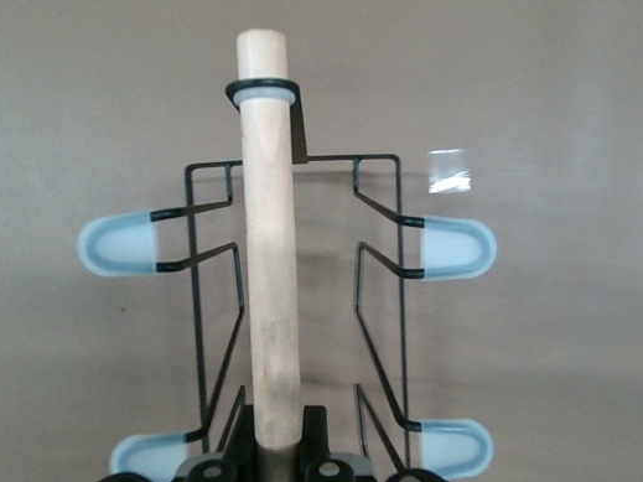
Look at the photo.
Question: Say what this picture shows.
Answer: A pale wooden rod passes through a ring on a black wire frame with light blue padded tips, against a plain greyish-brown surface.

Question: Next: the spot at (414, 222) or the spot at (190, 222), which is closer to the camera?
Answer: the spot at (414, 222)

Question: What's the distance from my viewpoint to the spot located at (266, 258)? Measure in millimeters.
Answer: 131 mm

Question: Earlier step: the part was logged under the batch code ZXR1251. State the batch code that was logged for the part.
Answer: ZXR1251

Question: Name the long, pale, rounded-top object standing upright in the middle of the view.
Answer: A wooden rod

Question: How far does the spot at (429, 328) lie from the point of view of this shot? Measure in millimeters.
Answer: 336 mm

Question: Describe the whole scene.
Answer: A black wire frame with translucent light blue tips on both sides surrounds a pale wooden rod, which passes through a ring near its top. Black fittings are at the bottom edge, and a small, shiny clear square lies on the plain greyish-brown surface to the right.

